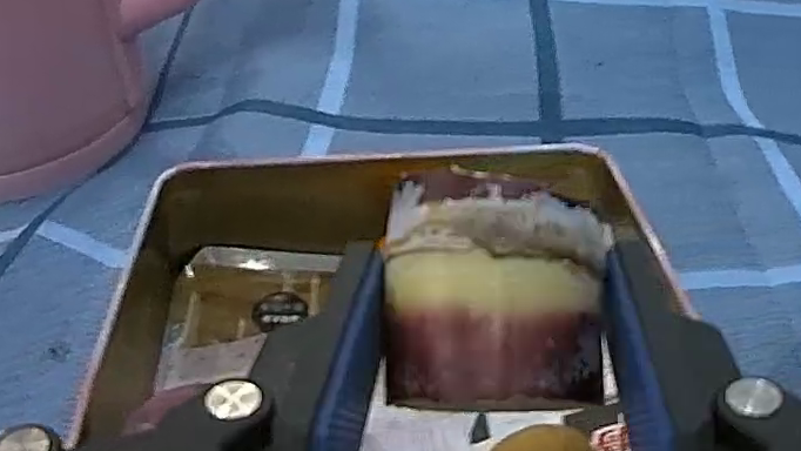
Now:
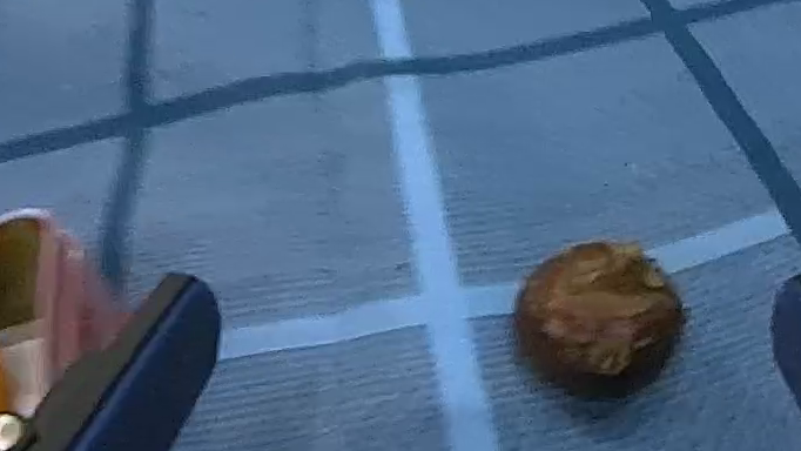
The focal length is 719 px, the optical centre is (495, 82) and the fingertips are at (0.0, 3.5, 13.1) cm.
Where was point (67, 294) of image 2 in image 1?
[635, 207]
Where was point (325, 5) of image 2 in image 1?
[689, 80]
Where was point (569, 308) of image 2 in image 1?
out of view
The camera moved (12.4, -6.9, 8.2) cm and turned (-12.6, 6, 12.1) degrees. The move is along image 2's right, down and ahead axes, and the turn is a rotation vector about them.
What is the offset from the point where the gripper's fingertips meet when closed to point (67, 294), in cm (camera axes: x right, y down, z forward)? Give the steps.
Match in image 1: (635, 207)
Lens distortion: too large to triangulate
Estimated depth: about 14.4 cm
Right of the camera: about -10.2 cm
Down from the camera: about 5.0 cm
Offset = (right, down, depth) - fingertips = (-10.2, 5.0, 14.4) - (0.0, 3.5, 13.1) = (-10.2, 1.5, 1.3) cm
Is that point where the fingertips would close? no
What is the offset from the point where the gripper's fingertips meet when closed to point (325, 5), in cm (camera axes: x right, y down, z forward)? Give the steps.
Match in image 1: (689, 80)
Lens distortion: small
With the camera's turn undone = (689, 80) rotated by (12.6, -6, -12.1) degrees = (594, -112)
Shift in x = 594 - 325 = 269 px
Pixels from centre = 594 - 495 = 99 px
Depth = (focal length * move right - pixels from centre * move ahead) / shift = (719 * 12.4 - 99 * 8.2) / 269 = (8915.6 - 811.8) / 269 = 8103.8 / 269 = 30.1 cm
Right of the camera: about -7.3 cm
Down from the camera: about -3.3 cm
Offset = (right, down, depth) - fingertips = (-7.3, -3.3, 30.1) - (0.0, 3.5, 13.1) = (-7.3, -6.8, 17.0) cm
Is that point where the fingertips would close? no
